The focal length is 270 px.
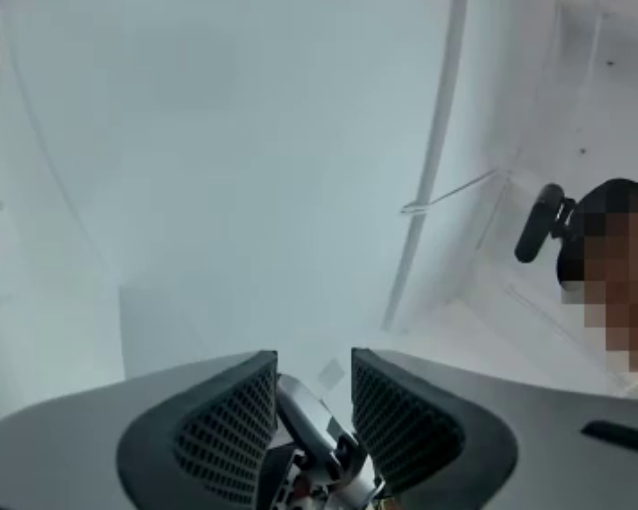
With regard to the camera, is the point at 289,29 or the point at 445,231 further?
the point at 445,231

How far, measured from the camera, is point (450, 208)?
1.565 metres

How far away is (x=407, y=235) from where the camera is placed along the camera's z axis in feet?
5.162

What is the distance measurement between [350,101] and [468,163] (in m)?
0.984

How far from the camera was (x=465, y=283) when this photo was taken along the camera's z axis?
257.3 centimetres

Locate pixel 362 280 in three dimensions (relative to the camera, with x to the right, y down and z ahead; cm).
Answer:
(25.9, 15.1, 159.8)

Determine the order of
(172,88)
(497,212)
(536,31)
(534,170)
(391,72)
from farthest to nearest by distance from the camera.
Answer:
(497,212), (534,170), (536,31), (391,72), (172,88)

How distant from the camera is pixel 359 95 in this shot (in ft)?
2.710

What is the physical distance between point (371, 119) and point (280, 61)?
0.422 metres

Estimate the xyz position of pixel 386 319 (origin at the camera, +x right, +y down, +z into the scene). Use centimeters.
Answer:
(54.3, 53.3, 217.6)

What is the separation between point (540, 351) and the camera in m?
2.119

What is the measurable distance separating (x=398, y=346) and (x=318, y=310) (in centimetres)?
122.6

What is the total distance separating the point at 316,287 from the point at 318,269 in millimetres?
125

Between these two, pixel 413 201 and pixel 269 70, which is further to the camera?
pixel 413 201

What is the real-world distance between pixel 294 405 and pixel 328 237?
99.1 centimetres

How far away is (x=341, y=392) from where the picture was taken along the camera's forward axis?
2094 mm

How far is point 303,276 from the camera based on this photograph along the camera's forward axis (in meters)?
1.268

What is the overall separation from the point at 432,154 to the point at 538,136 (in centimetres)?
117.2

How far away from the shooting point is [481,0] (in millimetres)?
736

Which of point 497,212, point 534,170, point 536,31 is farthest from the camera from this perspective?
point 497,212

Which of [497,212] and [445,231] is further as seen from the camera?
[497,212]

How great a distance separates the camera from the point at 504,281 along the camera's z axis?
2.246m

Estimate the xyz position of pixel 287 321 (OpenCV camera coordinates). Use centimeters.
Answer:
(-16.5, 35.3, 142.8)
